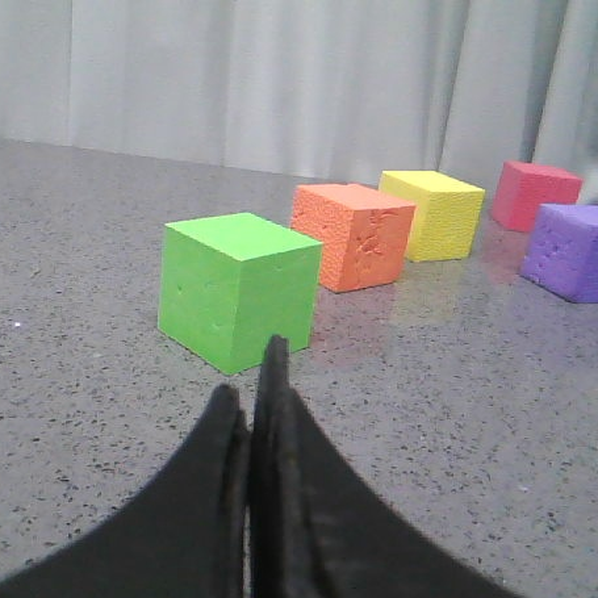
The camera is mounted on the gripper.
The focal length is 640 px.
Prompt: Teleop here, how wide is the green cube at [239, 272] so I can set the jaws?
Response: about 8.1cm

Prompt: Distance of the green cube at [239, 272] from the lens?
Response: about 30.0cm

